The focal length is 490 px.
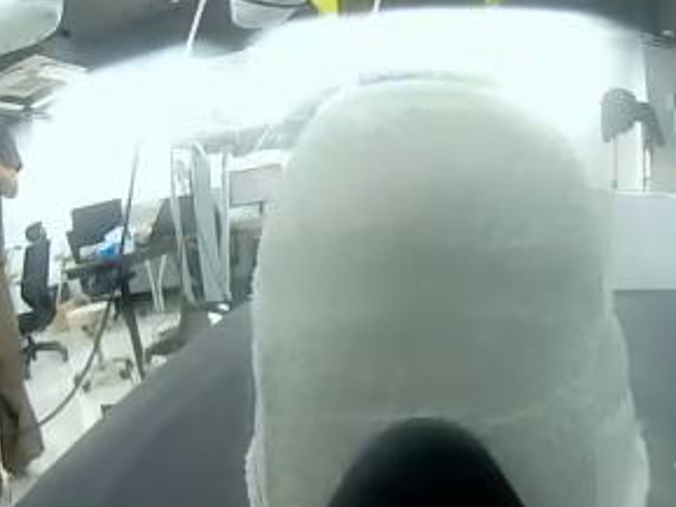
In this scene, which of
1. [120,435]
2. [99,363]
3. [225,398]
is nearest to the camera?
[120,435]

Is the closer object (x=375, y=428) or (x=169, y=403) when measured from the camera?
(x=375, y=428)

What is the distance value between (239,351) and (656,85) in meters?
5.30

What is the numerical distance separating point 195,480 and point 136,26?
17.648ft

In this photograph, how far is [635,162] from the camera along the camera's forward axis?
4.24 m

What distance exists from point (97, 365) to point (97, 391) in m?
0.38

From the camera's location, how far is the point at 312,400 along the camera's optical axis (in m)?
0.07

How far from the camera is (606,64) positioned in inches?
164.02

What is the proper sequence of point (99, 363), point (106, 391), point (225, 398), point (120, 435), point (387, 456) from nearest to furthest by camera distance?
point (387, 456)
point (120, 435)
point (225, 398)
point (106, 391)
point (99, 363)

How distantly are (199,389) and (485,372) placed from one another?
257 millimetres

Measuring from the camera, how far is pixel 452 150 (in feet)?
0.24

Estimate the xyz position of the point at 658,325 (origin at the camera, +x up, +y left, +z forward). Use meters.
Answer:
(-0.045, -0.235, 0.307)

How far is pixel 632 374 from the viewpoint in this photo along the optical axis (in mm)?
228

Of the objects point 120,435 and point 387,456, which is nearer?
point 387,456

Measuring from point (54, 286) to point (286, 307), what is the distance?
15.807 feet

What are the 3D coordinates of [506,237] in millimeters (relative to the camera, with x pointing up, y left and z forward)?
(3, -24, 70)

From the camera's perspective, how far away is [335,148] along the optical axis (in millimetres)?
76

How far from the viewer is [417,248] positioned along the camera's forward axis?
0.231 feet

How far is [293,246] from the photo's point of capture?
7.5 cm

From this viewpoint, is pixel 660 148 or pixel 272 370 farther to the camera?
pixel 660 148

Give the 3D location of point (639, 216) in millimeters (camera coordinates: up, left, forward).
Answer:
(50, -286, 416)

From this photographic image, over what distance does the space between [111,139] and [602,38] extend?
4.91 m

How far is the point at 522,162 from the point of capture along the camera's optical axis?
2.86 inches
